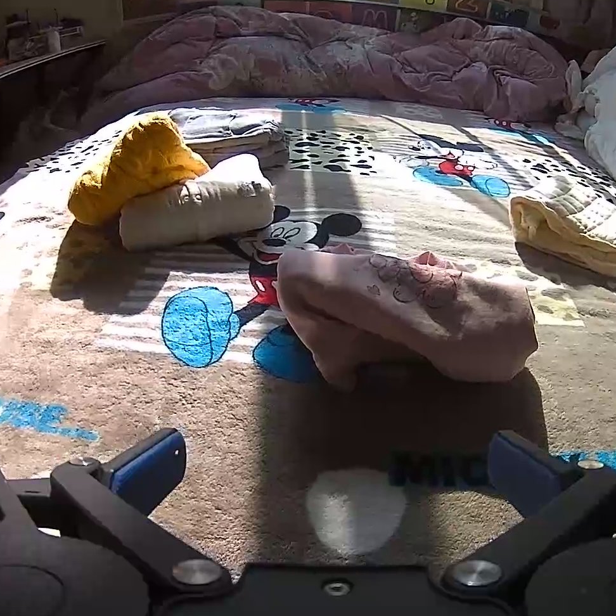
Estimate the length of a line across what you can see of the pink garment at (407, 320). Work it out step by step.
Physical span ≈ 19.8 cm
Opposite edges: (288, 320), (534, 322)
Span in the image = √((534 - 288)² + (322 - 320)²) = 246 px
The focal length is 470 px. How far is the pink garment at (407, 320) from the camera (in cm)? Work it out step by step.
Distance from the camera = focal length × physical span / span in the image = 470 × 19.8 / 246 = 37.8 cm
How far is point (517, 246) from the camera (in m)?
0.637
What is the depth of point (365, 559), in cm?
28.7
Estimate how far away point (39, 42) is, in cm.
127.0
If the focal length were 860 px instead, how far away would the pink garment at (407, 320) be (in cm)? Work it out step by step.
Distance from the camera = focal length × physical span / span in the image = 860 × 19.8 / 246 = 69.2 cm
